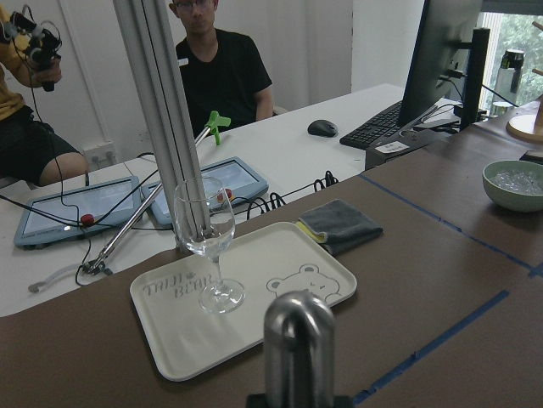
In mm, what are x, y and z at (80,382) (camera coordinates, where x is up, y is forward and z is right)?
(-225, 503, -245)

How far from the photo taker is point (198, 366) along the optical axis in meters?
0.51

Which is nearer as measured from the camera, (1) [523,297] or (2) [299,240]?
(1) [523,297]

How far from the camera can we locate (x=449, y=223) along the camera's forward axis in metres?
0.71

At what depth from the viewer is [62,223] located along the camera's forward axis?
97.7 cm

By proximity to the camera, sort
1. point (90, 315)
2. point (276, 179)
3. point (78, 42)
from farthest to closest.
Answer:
point (78, 42), point (276, 179), point (90, 315)

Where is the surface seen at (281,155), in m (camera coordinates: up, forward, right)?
(0.162, 1.250, 0.029)

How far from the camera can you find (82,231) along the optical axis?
0.94 metres

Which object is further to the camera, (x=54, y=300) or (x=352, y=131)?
(x=352, y=131)

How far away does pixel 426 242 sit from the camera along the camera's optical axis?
2.222 ft

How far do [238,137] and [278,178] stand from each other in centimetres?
35.4

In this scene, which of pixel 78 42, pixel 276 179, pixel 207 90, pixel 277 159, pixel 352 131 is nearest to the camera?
pixel 276 179

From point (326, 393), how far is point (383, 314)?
452 mm

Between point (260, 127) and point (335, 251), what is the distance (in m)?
0.89

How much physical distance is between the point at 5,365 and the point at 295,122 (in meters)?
1.17

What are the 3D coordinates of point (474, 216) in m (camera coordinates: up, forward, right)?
(-0.018, 0.727, 0.374)

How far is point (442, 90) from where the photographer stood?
1160mm

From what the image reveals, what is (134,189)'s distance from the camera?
1.07 m

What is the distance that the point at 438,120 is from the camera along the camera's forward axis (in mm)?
1323

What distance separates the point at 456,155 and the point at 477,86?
299 millimetres

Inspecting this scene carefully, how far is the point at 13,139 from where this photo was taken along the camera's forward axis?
137.0 centimetres

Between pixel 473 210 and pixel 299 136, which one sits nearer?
pixel 473 210

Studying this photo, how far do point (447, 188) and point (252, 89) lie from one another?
1187 mm
